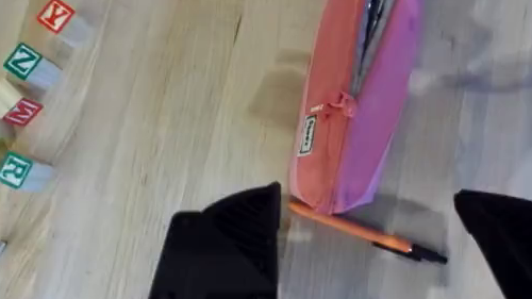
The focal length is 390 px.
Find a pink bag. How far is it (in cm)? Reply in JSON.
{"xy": [355, 85], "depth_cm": 28.3}
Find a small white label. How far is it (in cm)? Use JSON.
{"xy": [309, 125], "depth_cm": 31.9}
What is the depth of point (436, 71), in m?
0.37
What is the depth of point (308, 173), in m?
0.32
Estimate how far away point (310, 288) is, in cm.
34.7
